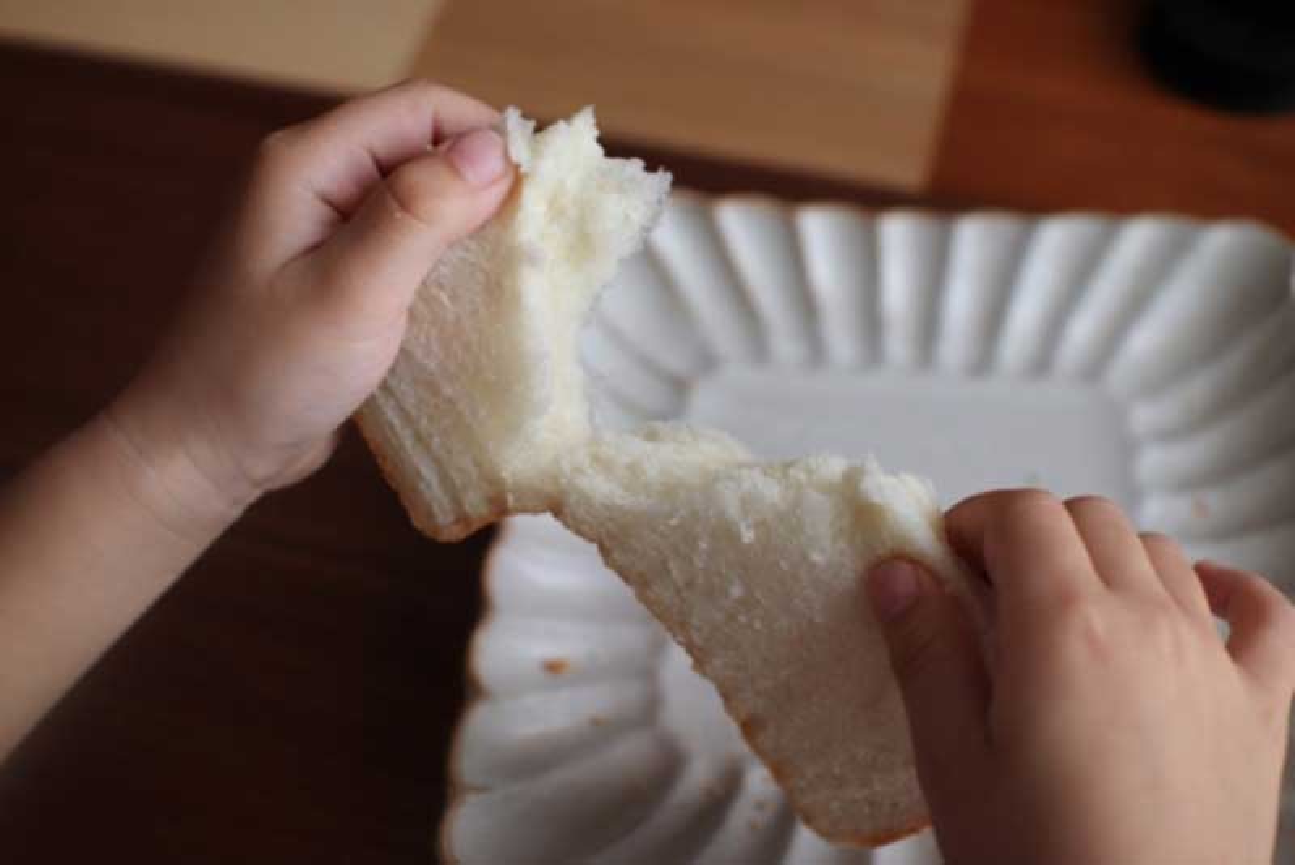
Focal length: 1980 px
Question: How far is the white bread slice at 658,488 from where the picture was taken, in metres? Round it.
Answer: Approximately 0.35 metres.

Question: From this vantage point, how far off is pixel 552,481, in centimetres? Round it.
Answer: 36 centimetres from the camera.

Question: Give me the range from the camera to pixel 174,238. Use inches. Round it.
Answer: 19 inches, roughly.

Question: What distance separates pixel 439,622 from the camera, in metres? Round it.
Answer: Maybe 0.41 metres.

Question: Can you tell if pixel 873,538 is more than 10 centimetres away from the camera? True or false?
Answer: True

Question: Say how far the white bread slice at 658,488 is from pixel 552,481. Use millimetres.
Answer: Just about 20 millimetres.

